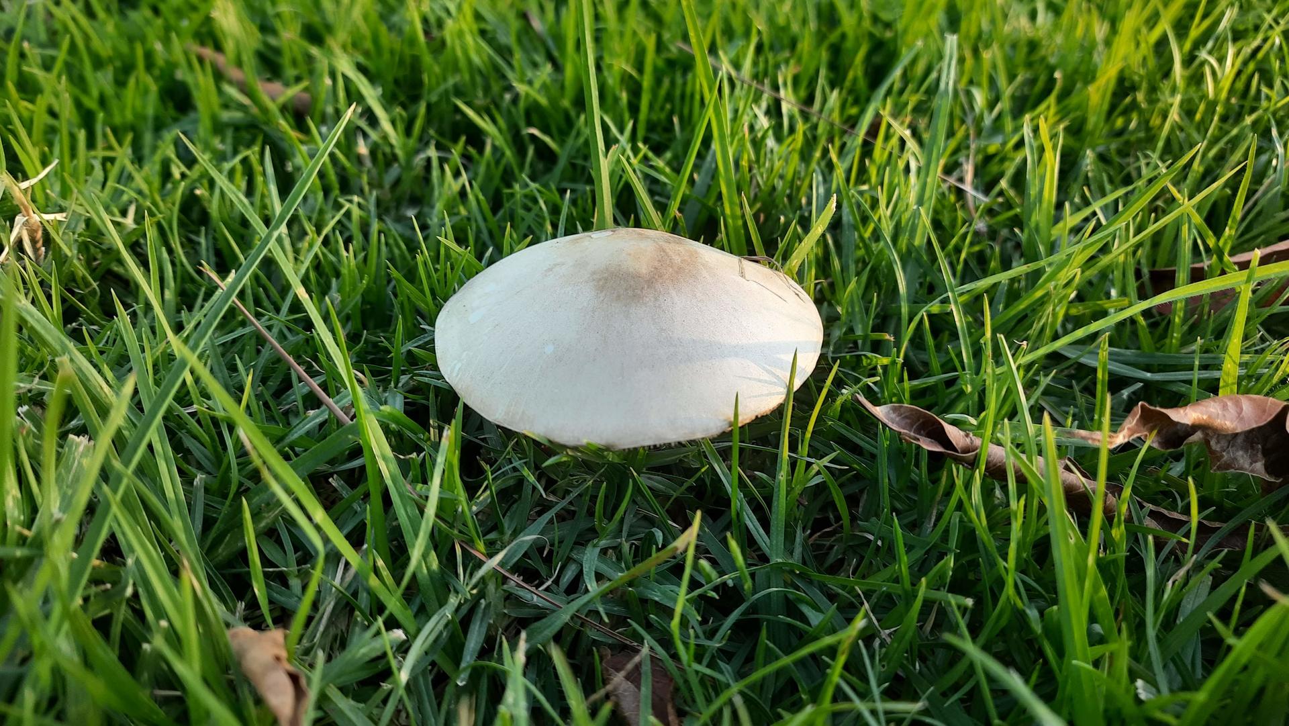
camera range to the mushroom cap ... 19.3 centimetres
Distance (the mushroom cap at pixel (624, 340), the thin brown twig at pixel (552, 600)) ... 5.2 centimetres
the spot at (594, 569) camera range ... 20.0 centimetres
